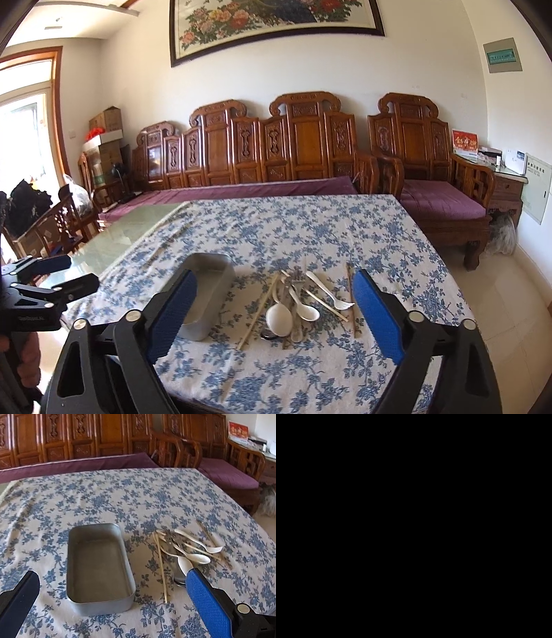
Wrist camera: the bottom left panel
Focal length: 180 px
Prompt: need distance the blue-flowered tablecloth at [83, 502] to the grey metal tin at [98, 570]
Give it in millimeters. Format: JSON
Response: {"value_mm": 306}

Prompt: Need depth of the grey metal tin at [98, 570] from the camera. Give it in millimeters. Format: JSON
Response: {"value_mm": 395}

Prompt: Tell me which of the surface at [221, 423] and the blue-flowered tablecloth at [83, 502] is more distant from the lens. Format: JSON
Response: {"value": "surface at [221, 423]"}

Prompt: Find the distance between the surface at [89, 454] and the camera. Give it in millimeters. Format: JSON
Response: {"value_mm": 1378}

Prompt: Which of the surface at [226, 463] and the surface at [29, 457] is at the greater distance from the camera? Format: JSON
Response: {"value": "surface at [226, 463]"}

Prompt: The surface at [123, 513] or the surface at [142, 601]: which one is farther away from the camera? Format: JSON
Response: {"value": "surface at [123, 513]"}

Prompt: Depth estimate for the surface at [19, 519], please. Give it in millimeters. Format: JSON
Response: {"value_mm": 508}

